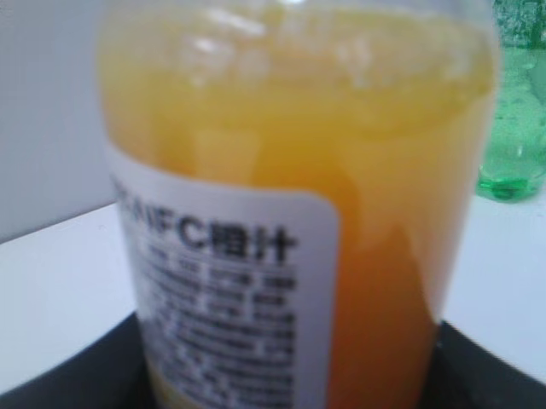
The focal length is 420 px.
Input: Hey, which is nearer the camera, the spot at <137, 385> or the spot at <46, 193>?
Output: The spot at <137, 385>.
Input: which one is more distant the spot at <497, 381> or the spot at <63, 235>
Output: The spot at <63, 235>.
Input: the depth at the spot at <517, 40>? Round it.
Output: Approximately 10 inches.
Input: camera to the spot at <525, 195> distance pls
Round it.
Output: Approximately 12 inches.
Input: Next, the distance between the spot at <517, 40> and the spot at <525, 195>. Round it.
Output: Approximately 4 inches.
Input: How far back from the lens is the spot at <2, 194>? Round it.
Output: Approximately 10 inches.
